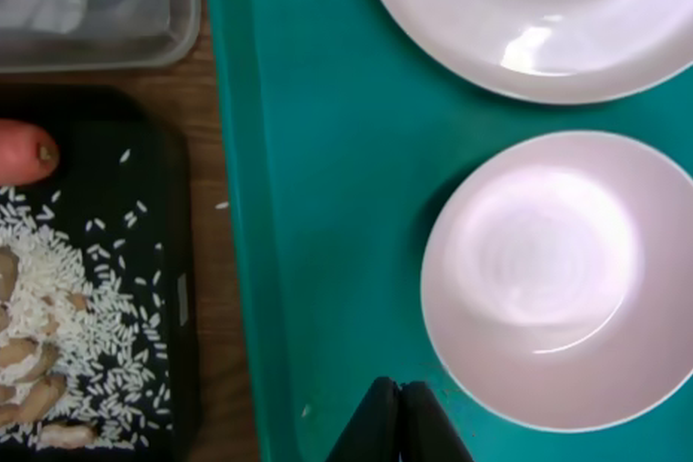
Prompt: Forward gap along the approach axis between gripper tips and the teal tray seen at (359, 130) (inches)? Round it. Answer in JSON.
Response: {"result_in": 6}

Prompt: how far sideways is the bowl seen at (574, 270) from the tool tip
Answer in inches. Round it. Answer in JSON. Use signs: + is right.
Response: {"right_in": 3}

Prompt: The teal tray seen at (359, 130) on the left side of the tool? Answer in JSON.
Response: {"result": true}

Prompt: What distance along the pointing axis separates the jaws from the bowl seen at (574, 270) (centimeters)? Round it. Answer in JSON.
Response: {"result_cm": 13}

